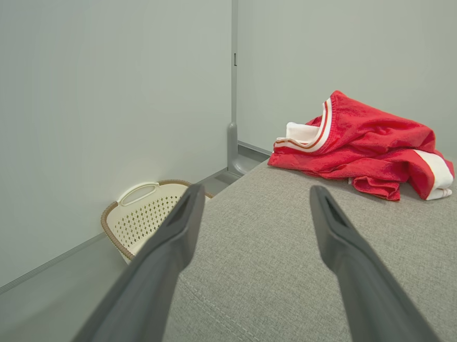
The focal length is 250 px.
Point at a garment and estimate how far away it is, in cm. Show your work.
Location: (362, 145)
Endpoints: (356, 189), (379, 110)
Size in pixels = sqrt((379 - 356)**2 + (189 - 110)**2) = 82 px
True size ~ 11.7 cm
Distance = focal length * true size / size in pixels = 250 * 11.7 / 82 = 35.7 cm
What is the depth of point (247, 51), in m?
0.959
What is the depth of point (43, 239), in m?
0.524
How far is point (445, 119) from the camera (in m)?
0.695
